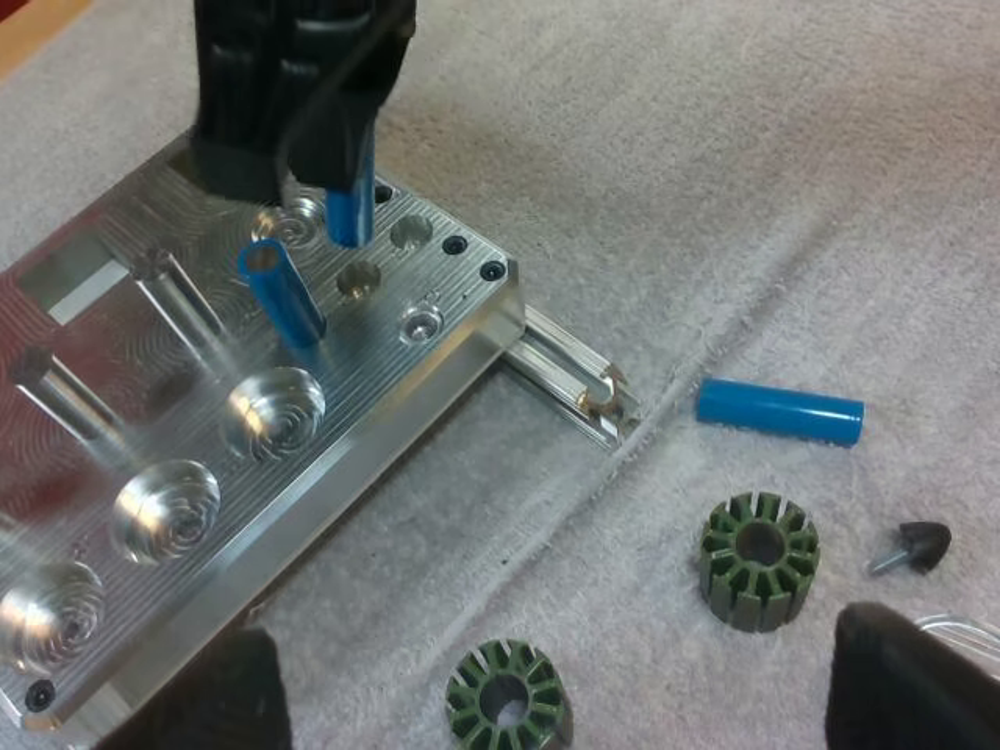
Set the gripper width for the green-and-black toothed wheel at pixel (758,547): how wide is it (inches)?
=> Best guess: 1.6in.
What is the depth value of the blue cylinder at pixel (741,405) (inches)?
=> I'd say 15.4in.
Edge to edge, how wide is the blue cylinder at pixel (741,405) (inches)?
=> I'd estimate 0.7in.
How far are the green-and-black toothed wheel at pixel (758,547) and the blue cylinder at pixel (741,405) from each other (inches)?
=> ~2.8in
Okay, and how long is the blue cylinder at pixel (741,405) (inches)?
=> My estimate is 2.5in.
